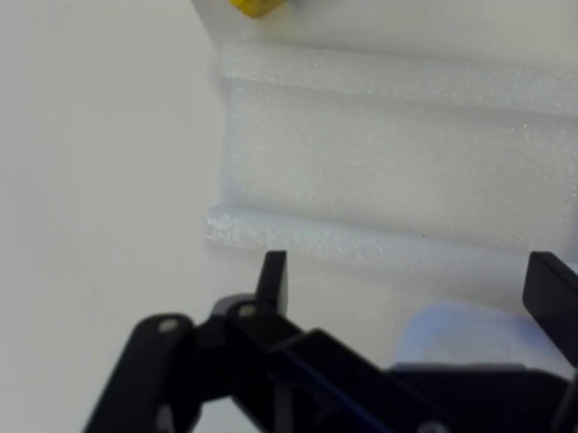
<question>Could you tell me how far apart the surface at (369, 204) and the white foam tray at (444, 78) really are?</question>
<answer>0.082 m</answer>
<question>Is the gap between the camera and the surface at (428, 336) smaller than 0.46 m?</question>
<answer>yes</answer>
<question>How do the surface at (55, 220) and the white foam tray at (444, 78) compare, which is closer to the camera?</question>
<answer>the white foam tray at (444, 78)</answer>
<question>What's the 3D distance the surface at (478, 289) to the surface at (428, 336)?</question>
<answer>0.042 m</answer>
<question>Give me the range from the camera to the surface at (192, 240).</question>
<answer>0.288 m</answer>
<question>Please give distance of the surface at (68, 305) from the surface at (260, 290).</question>
<answer>0.238 m</answer>
<question>Calculate the distance from the surface at (55, 220) to the surface at (192, 240).</question>
<answer>0.097 m</answer>
